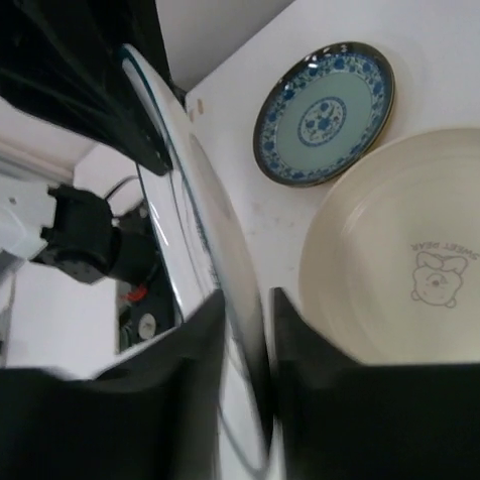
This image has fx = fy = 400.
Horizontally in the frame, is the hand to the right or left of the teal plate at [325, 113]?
left
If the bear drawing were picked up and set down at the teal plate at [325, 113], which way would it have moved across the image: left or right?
left
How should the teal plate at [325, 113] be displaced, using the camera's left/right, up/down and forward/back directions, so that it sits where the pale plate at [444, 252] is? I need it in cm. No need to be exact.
right 6 / down 13 / back 11
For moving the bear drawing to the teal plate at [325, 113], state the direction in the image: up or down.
up
